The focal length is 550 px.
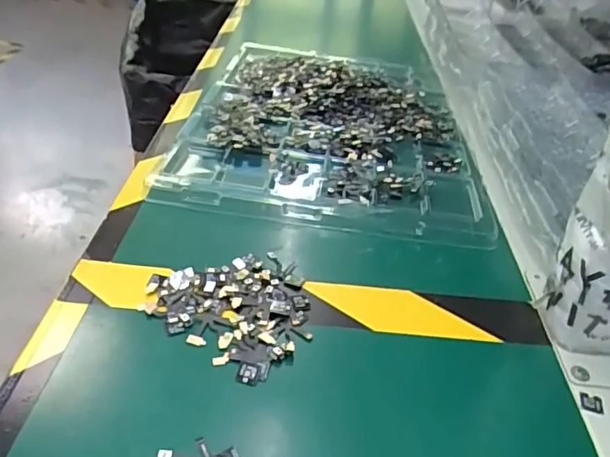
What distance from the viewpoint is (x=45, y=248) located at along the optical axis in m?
1.593

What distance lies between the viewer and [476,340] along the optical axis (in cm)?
33.2

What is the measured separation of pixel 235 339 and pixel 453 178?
275 mm

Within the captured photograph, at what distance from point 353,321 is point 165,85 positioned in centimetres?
74.2

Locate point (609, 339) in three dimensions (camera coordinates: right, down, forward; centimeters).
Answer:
(17.8, 6.5, 32.0)

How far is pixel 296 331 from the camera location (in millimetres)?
323

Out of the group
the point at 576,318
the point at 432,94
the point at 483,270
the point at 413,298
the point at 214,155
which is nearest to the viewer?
the point at 576,318

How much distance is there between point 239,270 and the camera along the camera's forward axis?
0.358m

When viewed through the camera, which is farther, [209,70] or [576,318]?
[209,70]

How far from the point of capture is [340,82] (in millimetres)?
619

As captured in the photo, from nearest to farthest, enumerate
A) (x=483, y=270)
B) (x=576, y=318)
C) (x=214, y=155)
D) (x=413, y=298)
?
(x=576, y=318) < (x=413, y=298) < (x=483, y=270) < (x=214, y=155)

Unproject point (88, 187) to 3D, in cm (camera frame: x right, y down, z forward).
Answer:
(-72.8, -13.7, 183.8)

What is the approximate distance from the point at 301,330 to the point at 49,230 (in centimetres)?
152.0

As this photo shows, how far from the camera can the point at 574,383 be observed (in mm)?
309

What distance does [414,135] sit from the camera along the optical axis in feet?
1.792

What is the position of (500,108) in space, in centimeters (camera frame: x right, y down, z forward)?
(19.1, -11.7, 53.2)

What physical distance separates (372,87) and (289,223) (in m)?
0.282

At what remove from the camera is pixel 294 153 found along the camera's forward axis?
1.636ft

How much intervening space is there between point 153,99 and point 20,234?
0.877 metres

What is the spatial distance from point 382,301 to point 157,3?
1.366 meters

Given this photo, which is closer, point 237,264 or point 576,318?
point 576,318

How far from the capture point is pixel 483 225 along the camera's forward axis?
42.0 cm

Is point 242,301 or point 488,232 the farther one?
point 488,232
